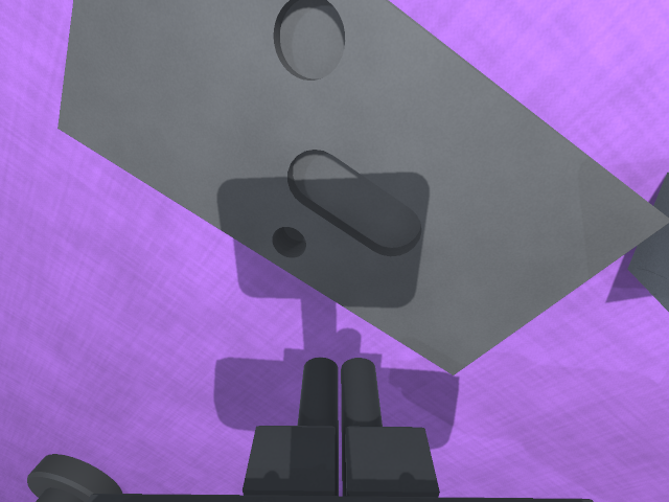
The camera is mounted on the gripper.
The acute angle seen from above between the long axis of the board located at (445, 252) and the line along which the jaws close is 32 deg.
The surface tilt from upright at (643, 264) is 0 deg.
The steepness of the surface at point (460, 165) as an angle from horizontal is 0 deg.
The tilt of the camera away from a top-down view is 32 deg.
